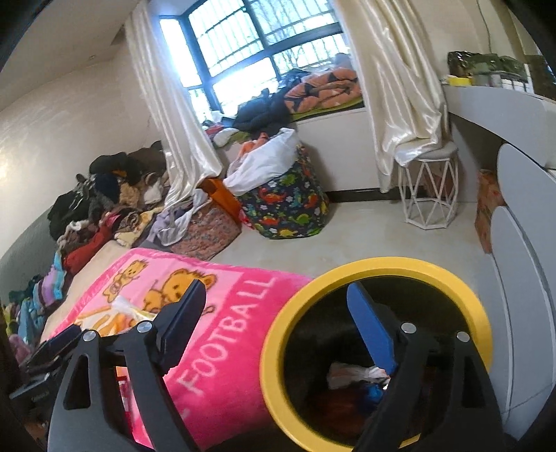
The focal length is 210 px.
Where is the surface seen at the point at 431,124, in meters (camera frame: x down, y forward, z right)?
(-0.481, 0.707, 0.720)

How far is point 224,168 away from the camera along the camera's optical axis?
5.838 feet

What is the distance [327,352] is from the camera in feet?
1.029

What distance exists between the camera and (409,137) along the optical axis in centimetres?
89.3

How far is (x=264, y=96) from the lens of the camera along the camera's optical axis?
1.467m

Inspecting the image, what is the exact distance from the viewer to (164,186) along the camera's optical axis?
5.397 ft

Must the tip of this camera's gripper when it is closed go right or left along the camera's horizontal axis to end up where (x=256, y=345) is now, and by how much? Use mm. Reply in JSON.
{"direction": "left", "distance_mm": 30}

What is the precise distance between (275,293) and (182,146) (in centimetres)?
166.4

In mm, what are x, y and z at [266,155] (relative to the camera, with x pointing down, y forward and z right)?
(-378, 1078, -53)

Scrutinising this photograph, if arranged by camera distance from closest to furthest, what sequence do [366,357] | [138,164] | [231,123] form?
[366,357]
[138,164]
[231,123]

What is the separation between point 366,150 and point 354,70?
20.30 inches

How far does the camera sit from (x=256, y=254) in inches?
53.30

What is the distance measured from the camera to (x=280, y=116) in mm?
1273

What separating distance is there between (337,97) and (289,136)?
1.304ft

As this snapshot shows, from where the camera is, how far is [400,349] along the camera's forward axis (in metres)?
0.061

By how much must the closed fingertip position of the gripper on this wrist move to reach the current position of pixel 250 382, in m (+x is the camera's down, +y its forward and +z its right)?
(0.165, 0.095, -0.036)

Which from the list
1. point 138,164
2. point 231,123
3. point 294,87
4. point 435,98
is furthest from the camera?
point 231,123

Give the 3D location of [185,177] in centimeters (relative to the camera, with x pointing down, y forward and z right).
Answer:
(-42.8, 165.5, -77.0)

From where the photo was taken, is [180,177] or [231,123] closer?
[180,177]

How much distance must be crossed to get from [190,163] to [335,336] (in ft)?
5.671

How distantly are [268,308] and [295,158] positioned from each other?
3.147ft

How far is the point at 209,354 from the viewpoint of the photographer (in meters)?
0.267

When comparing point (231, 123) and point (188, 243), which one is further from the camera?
point (231, 123)

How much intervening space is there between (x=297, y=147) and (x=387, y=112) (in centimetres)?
56.0

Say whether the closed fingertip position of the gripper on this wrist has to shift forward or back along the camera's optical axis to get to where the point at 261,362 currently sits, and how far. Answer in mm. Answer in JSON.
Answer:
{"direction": "forward", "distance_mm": 76}

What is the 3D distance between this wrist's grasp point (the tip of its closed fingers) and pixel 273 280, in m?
0.253

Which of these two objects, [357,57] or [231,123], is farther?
[231,123]
